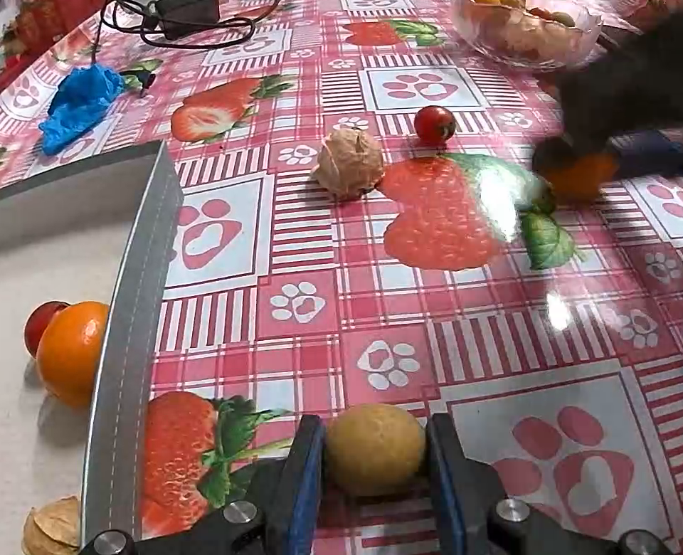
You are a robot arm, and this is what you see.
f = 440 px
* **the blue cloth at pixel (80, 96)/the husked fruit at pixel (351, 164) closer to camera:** The husked fruit.
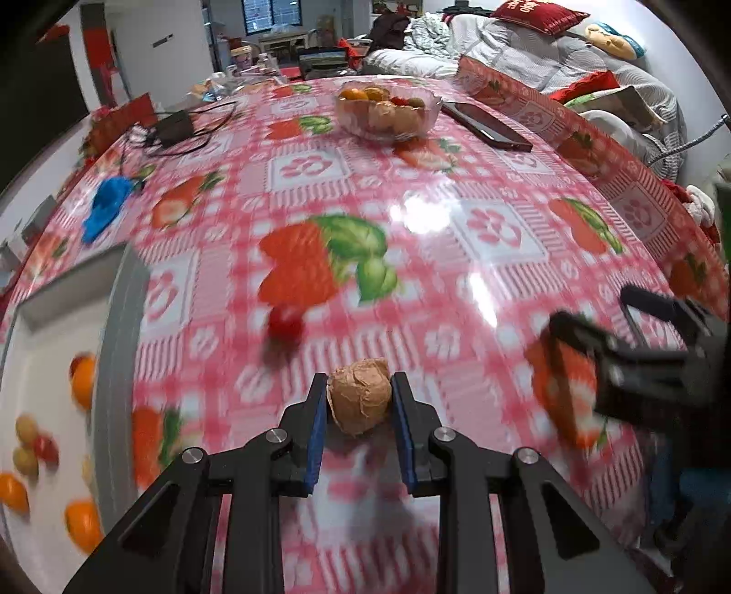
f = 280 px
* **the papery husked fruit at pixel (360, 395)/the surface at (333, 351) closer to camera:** The papery husked fruit at pixel (360, 395).
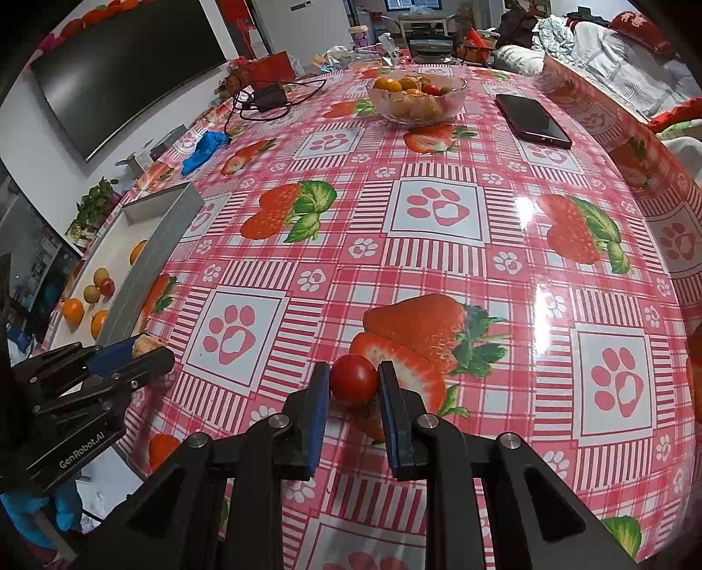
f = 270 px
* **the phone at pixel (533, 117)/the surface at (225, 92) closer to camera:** The phone at pixel (533, 117).
